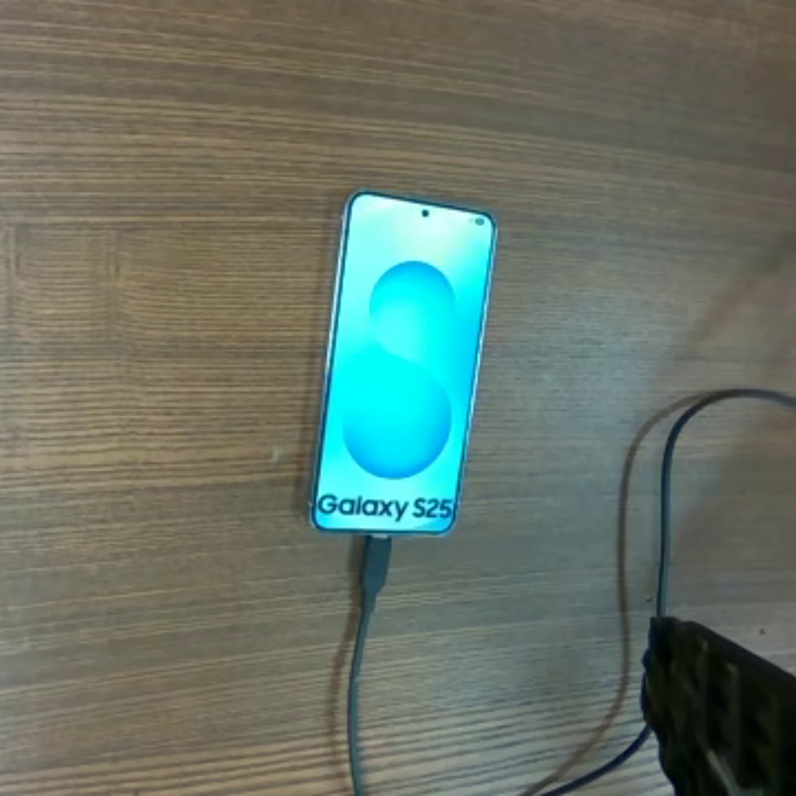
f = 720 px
the phone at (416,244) left/right from fingers = 0.041 metres right.
the phone distance along gripper axis = 0.235 metres.
